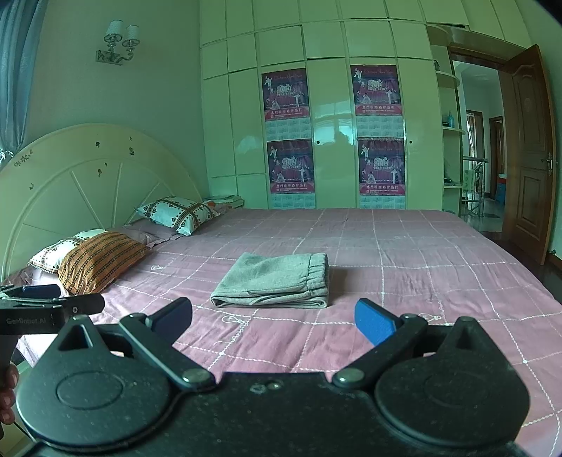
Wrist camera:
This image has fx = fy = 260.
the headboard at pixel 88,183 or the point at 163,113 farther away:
point at 163,113
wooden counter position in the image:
Wooden counter not found.
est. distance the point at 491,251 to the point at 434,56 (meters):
2.2
